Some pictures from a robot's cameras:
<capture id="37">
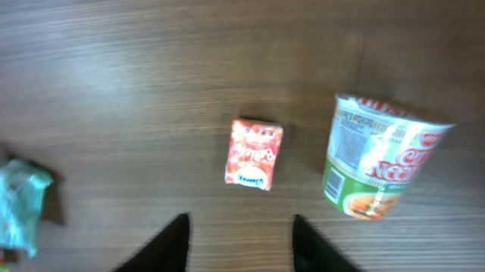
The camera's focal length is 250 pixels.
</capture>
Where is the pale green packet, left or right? left
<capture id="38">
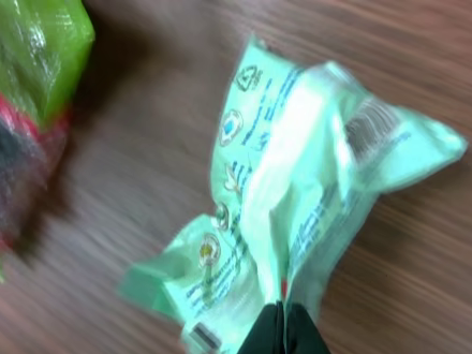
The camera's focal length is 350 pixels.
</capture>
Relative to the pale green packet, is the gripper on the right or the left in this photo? left
